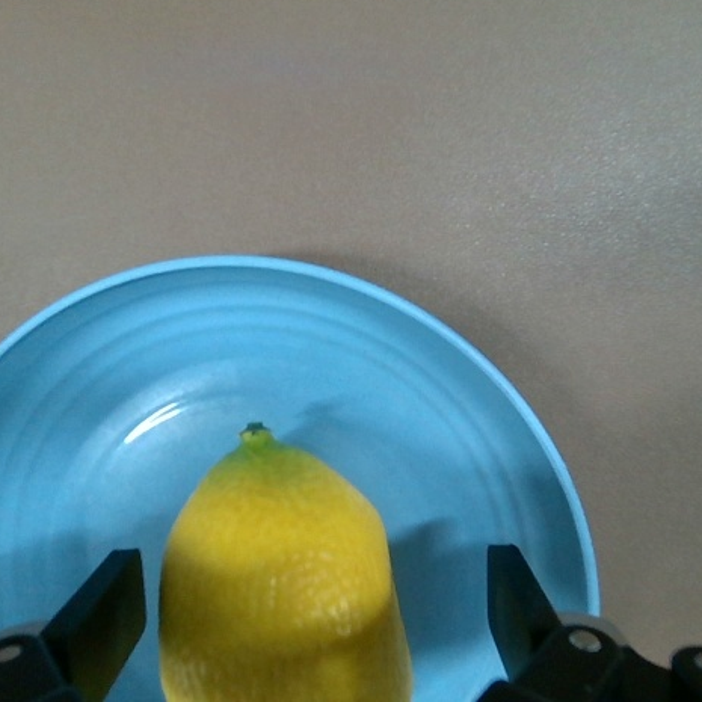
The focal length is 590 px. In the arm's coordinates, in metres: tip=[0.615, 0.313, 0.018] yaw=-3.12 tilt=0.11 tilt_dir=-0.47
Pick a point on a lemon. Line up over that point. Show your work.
Lemon: pixel (280, 604)
Going straight down, the gripper lands at: (316, 554)
Offset right in the image ~ -0.002 m
Offset up in the image ~ 0.006 m, after correcting for the viewing angle (in raw pixels, the point is below the landing spot)
Image right, in the arm's axes = (cos(yaw), sin(yaw)) = (cos(-3.12), sin(-3.12)) = (-1.000, -0.022)
Image up, in the arm's axes = (-sin(yaw), cos(yaw)) = (0.022, -1.000)
Move = offset right * image right + offset up * image up = -0.002 * (-1.000, -0.022) + 0.006 * (0.022, -1.000) = (0.002, -0.006) m
Target = tip + move = (0.615, 0.313) + (0.002, -0.006) = (0.617, 0.307) m
Distance to move = sqrt(0.002**2 + (-0.006)**2) = 0.006 m
Already lined up (within 0.02 m)? 0.006 < 0.02, so yes
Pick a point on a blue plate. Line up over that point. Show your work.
Blue plate: pixel (68, 453)
Going straight down, the gripper lands at: (316, 554)
Offset right in the image ~ -0.077 m
Offset up in the image ~ 0.026 m
Image right, in the arm's axes = (cos(yaw), sin(yaw)) = (cos(-3.12), sin(-3.12)) = (-1.000, -0.022)
Image up, in the arm's axes = (-sin(yaw), cos(yaw)) = (0.022, -1.000)
Move = offset right * image right + offset up * image up = -0.077 * (-1.000, -0.022) + 0.026 * (0.022, -1.000) = (0.078, -0.024) m
Target = tip + move = (0.615, 0.313) + (0.078, -0.024) = (0.693, 0.289) m
Distance to move = sqrt(0.078**2 + (-0.024)**2) = 0.082 m
Already lined up (within 0.02 m)? 0.082 >= 0.02, so no
